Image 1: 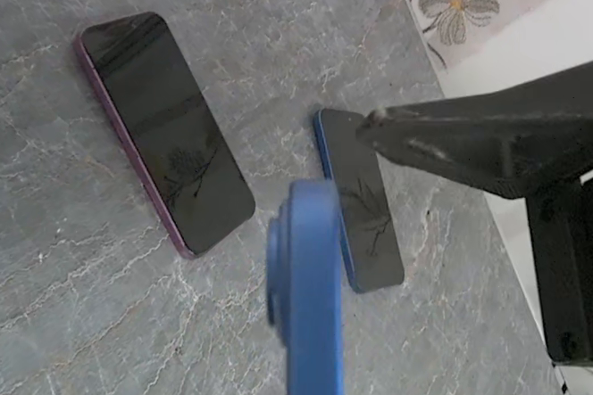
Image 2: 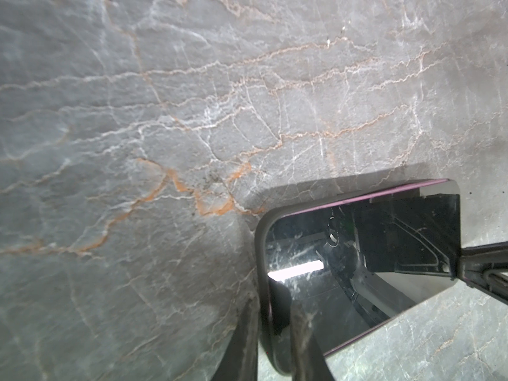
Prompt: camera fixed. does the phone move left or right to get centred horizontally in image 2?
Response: left

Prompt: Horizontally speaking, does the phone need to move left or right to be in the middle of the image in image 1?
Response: right

